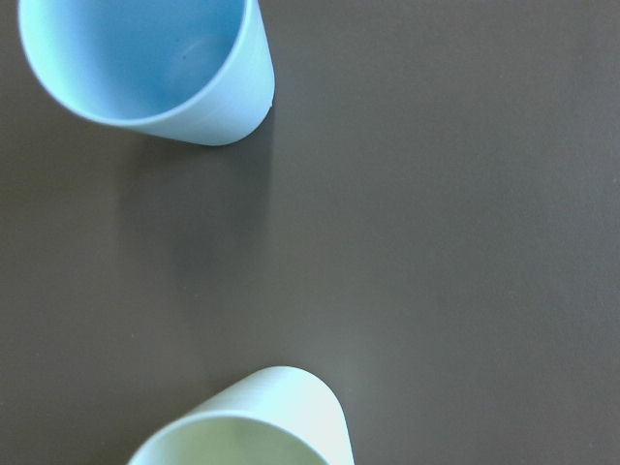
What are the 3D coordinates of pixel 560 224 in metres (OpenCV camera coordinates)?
(0.110, -0.003, 0.197)

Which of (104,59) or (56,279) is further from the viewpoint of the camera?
(56,279)

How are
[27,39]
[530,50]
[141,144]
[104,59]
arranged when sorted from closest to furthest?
[27,39] → [104,59] → [530,50] → [141,144]

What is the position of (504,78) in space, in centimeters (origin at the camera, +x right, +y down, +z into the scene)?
(8.7, -6.8, 20.1)

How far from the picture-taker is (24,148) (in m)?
0.232

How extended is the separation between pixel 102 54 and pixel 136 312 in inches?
4.70

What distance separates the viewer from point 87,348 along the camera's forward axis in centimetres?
22.5

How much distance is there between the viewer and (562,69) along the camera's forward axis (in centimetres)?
19.8

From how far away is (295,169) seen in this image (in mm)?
213

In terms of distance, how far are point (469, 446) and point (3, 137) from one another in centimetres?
27.6

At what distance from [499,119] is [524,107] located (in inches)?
0.48

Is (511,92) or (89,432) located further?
(89,432)

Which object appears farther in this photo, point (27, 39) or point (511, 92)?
point (511, 92)

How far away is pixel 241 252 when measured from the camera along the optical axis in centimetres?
21.6

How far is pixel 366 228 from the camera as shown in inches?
8.20

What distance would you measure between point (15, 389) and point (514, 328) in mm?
249

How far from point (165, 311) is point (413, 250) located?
12.3 cm

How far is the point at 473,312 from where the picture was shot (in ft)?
0.661

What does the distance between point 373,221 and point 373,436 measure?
0.099m

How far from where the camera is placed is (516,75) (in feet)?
0.658

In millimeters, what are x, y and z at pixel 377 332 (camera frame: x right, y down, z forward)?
(31, 47, 207)

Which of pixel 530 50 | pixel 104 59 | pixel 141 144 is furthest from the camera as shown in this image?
pixel 141 144

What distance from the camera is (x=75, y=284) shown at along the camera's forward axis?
22.7 cm
